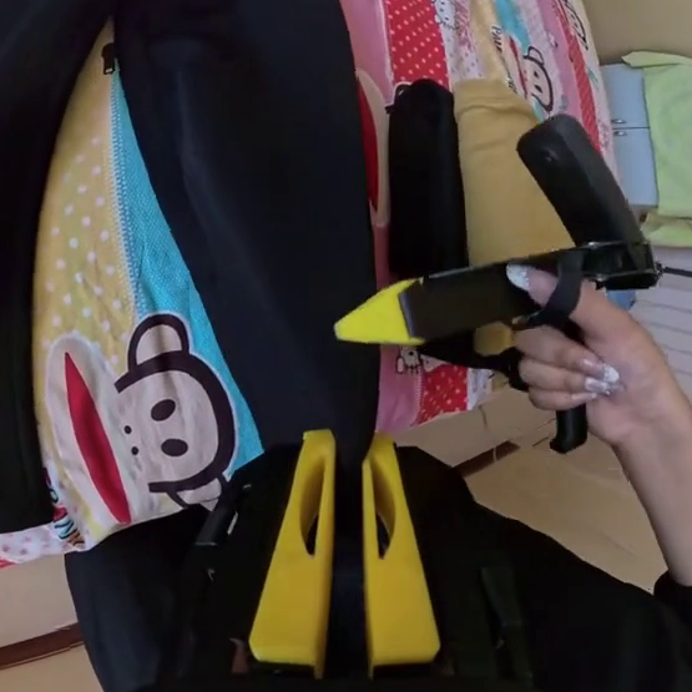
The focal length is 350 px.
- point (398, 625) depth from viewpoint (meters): 0.054
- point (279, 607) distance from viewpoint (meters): 0.057
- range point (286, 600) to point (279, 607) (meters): 0.002
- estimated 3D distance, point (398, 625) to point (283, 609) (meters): 0.024
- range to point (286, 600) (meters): 0.059
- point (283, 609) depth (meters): 0.057
